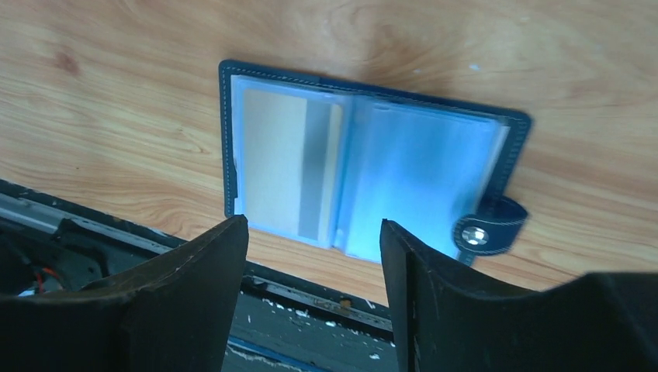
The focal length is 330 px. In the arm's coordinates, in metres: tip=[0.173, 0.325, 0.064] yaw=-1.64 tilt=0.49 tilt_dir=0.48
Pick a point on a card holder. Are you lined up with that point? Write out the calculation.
Card holder: at (350, 154)
Going straight down, the gripper lands at: (334, 185)
Error right in the image ≈ 0.008 m
Error up in the image ≈ 0.019 m
Image right, in the arm's axes = (cos(yaw), sin(yaw)) = (cos(-1.64), sin(-1.64)) = (-0.069, -0.998)
Image up, in the arm's axes = (-sin(yaw), cos(yaw)) = (0.998, -0.069)
Move = error right × image right + error up × image up = 0.008 × (-0.069, -0.998) + 0.019 × (0.998, -0.069) = (0.018, -0.009) m
New position = tip + move = (0.173, 0.325) + (0.018, -0.009) = (0.191, 0.316) m
Distance to move = √(0.018² + (-0.009)²) = 0.02012 m
Lined up (within 0.02 m)? 0.02012 ≥ 0.02, so no
